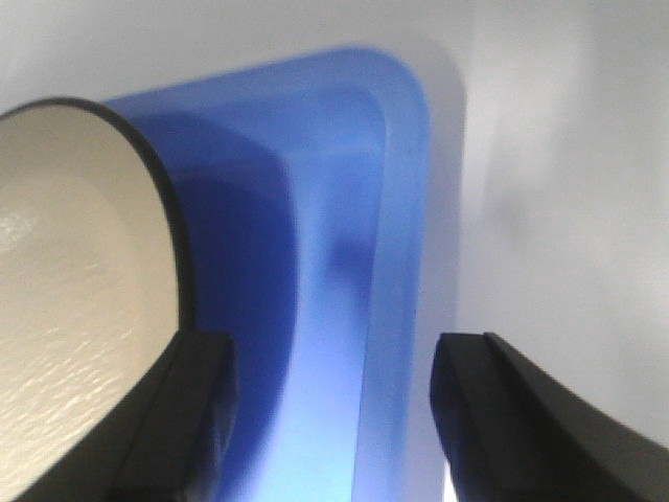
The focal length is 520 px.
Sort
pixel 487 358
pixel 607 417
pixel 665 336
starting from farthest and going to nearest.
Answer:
pixel 665 336, pixel 487 358, pixel 607 417

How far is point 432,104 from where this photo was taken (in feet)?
0.650

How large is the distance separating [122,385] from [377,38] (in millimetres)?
167

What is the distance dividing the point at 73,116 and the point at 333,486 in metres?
0.165

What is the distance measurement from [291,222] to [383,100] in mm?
59

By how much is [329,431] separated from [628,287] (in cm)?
10.9

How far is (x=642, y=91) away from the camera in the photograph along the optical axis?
6.92 inches

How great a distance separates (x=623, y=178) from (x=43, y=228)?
8.89 inches

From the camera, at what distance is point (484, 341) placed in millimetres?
106

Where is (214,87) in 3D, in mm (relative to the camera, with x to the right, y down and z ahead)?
(-50, -62, 218)

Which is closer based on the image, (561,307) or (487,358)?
(487,358)

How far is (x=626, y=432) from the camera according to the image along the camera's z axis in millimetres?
73

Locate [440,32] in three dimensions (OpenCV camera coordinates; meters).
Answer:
(0.042, -0.079, 0.204)

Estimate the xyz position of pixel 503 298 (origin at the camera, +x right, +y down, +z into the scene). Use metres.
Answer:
(0.058, 0.022, 0.177)

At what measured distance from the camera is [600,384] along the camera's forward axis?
0.525 feet

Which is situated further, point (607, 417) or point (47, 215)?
point (47, 215)

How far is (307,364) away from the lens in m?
0.191

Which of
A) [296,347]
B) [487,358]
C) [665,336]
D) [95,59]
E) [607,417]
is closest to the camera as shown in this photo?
[607,417]

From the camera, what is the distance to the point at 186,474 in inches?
2.77

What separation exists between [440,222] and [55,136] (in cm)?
15.6

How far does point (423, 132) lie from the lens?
0.589 feet

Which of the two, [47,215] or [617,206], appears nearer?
[617,206]

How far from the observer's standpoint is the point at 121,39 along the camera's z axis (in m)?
0.290
